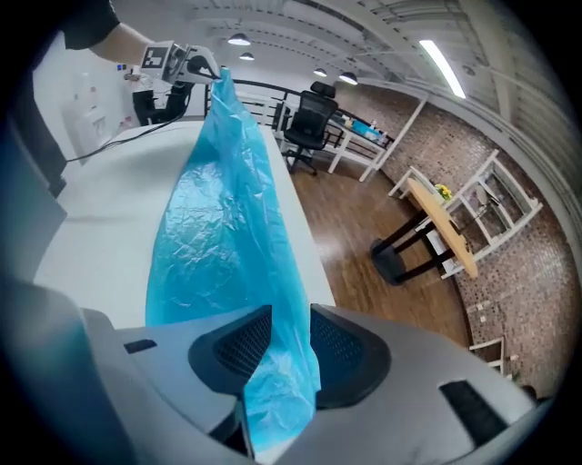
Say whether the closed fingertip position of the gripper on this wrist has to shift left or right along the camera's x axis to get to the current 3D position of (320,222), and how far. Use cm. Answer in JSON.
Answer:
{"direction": "right", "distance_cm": 29.0}

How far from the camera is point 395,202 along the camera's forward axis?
2.375 m

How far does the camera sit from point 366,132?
1689 mm

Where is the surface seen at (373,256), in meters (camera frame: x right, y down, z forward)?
(0.834, 0.219, 1.286)

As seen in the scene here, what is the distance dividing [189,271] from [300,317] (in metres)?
0.122

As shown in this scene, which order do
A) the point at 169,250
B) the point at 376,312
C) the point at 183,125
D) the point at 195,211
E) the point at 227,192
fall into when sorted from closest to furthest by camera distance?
the point at 169,250
the point at 195,211
the point at 227,192
the point at 183,125
the point at 376,312

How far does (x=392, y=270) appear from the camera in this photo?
1.259m

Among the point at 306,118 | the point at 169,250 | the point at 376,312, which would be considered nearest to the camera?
the point at 169,250

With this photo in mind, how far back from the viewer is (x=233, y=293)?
123 mm

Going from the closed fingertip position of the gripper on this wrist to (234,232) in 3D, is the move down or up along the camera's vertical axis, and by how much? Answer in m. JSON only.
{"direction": "up", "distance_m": 0.056}

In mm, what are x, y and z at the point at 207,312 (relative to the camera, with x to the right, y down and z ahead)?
(-78, 72, 105)

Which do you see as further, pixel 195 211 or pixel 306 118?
pixel 306 118

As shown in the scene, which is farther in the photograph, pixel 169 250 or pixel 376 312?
pixel 376 312

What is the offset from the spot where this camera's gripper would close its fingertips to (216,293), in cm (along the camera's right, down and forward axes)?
(-6.6, 0.4, 1.1)

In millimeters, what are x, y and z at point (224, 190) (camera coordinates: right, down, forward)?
(-104, -69, 191)

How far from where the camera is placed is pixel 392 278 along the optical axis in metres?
1.193

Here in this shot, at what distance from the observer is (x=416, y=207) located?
2.470 m

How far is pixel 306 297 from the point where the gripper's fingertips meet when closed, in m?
0.039

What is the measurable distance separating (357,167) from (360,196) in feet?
4.388

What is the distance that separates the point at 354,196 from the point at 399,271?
1187 mm

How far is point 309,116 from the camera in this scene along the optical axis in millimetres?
1496

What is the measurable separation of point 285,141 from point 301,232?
7.407 ft

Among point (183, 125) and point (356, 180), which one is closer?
point (183, 125)

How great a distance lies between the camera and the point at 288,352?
105 mm

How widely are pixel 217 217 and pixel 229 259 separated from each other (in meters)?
0.062

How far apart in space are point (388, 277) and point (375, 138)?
210.1cm

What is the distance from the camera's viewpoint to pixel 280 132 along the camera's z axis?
2.382 metres
